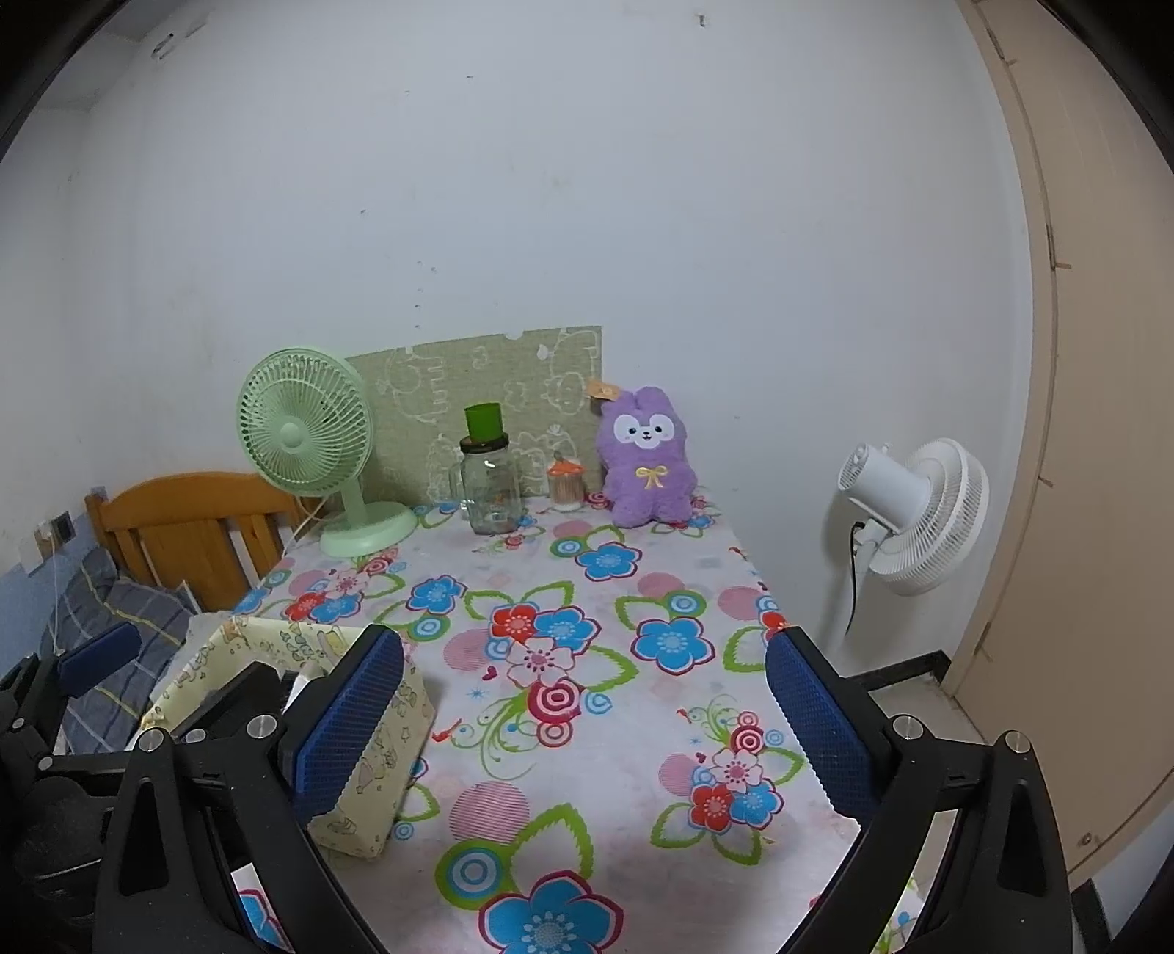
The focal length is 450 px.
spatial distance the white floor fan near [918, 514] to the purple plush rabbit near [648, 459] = 470 mm
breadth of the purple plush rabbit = 124 mm
